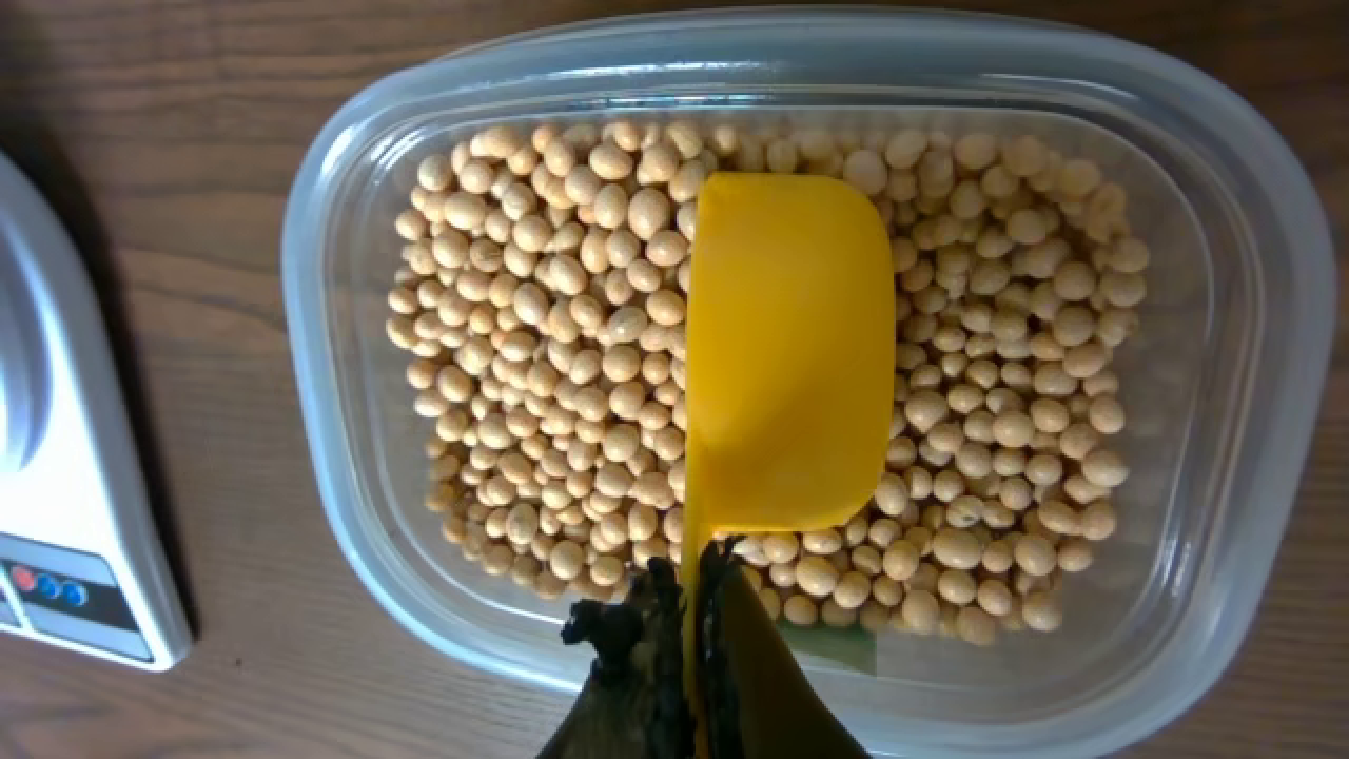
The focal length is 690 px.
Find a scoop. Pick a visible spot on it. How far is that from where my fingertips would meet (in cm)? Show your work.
Where the fingertips would meet: pixel (666, 627), depth ≈ 9.5 cm
Scoop: pixel (789, 399), depth ≈ 10.0 cm
Ahead = object depth − fingertip depth = 10.0 − 9.5 = 0.5 cm
Right of the fingertips ≈ 1.8 cm
Down from the fingertips ≈ -3.1 cm
Total distance = √(ahead² + right² + down²) = √(0.5² + 1.8² + (-3.1)²) = 3.6 cm
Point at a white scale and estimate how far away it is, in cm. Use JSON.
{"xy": [87, 580], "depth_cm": 25.8}
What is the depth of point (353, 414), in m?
0.136
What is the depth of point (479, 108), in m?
0.113
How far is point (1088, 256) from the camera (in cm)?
11.4
